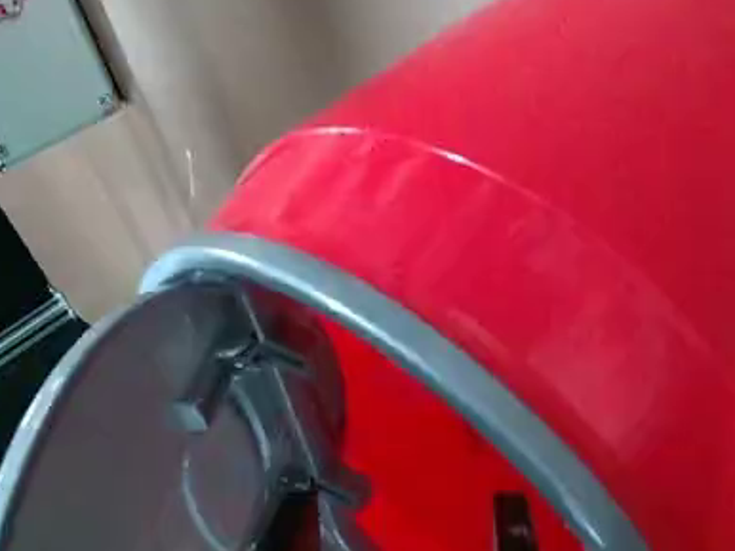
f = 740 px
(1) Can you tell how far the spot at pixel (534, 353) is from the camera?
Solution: 124 mm.
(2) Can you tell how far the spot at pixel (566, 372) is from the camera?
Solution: 124 mm.
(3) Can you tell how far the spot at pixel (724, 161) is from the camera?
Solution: 150 mm.
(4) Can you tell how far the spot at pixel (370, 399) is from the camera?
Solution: 238 mm.
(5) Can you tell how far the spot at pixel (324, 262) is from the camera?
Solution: 136 mm.
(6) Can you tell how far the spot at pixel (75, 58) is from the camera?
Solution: 626 mm.
